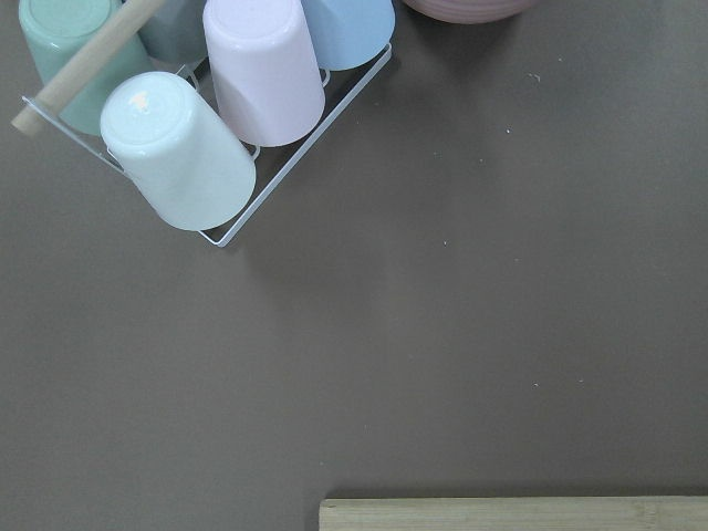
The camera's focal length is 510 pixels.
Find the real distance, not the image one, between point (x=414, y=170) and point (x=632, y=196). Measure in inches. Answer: 7.2 inches
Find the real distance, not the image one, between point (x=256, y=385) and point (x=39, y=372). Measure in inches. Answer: 7.2 inches
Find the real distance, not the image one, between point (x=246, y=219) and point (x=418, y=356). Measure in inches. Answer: 7.2 inches
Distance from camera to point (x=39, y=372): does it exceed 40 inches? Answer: no
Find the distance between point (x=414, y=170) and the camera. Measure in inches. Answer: 17.3 inches
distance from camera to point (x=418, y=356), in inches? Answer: 16.4 inches
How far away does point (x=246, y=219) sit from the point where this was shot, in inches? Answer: 17.2 inches
